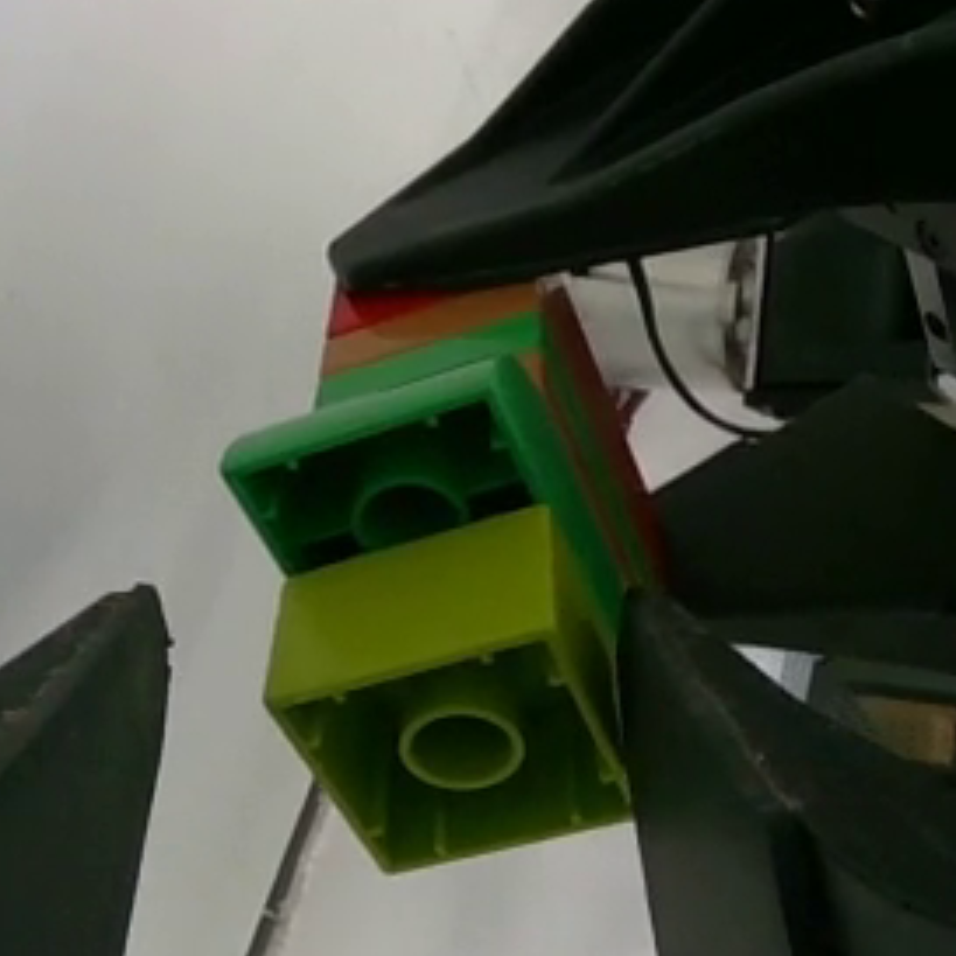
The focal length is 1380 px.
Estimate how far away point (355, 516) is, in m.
0.15
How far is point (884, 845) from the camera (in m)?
0.08
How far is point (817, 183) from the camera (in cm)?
15.8
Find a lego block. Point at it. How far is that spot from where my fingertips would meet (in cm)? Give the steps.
Where the fingertips would meet: pixel (385, 624), depth ≈ 14.9 cm
Lego block: pixel (439, 688), depth ≈ 14.5 cm
Forward = object depth - fingertip depth = 14.5 - 14.9 = -0.4 cm
Right of the fingertips ≈ 0.6 cm
Down from the fingertips ≈ 0.6 cm
Straight-line distance = sqrt(forward^2 + right^2 + down^2) = sqrt((-0.4)^2 + 0.6^2 + 0.6^2) = 0.9 cm
